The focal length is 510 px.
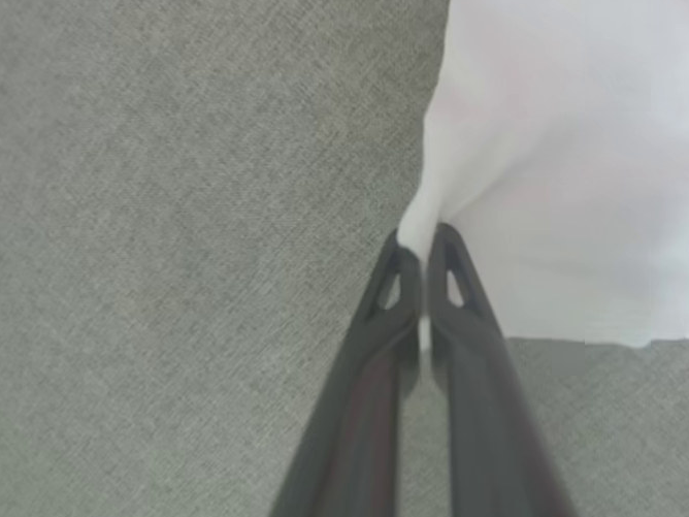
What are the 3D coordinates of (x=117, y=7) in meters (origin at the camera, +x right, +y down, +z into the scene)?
(-0.069, -0.077, 0.162)

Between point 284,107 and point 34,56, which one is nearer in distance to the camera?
point 284,107

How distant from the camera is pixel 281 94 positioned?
0.147 meters

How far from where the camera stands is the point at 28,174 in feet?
0.624

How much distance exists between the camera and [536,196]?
13.6 cm

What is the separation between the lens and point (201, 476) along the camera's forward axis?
194mm

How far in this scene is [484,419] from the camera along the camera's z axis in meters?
0.067

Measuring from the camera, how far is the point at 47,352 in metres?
0.206

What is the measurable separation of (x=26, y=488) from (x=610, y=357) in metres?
0.229

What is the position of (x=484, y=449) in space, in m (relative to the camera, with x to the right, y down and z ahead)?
(0.018, 0.024, 0.064)

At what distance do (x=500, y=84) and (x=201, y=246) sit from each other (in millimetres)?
103

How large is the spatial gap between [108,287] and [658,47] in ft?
0.611

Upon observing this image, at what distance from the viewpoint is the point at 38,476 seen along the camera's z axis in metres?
0.226

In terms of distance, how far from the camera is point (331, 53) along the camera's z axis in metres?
0.138

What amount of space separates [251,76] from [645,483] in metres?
0.166

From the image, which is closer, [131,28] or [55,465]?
[131,28]

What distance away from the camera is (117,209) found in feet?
0.585

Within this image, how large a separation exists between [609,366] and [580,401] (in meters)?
0.014

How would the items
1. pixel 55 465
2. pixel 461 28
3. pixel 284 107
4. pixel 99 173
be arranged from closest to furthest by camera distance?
pixel 461 28 < pixel 284 107 < pixel 99 173 < pixel 55 465

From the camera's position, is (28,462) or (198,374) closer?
(198,374)

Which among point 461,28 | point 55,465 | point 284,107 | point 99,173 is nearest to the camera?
point 461,28

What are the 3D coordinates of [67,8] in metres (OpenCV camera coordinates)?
(-0.087, -0.079, 0.169)

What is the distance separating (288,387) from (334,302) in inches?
1.33
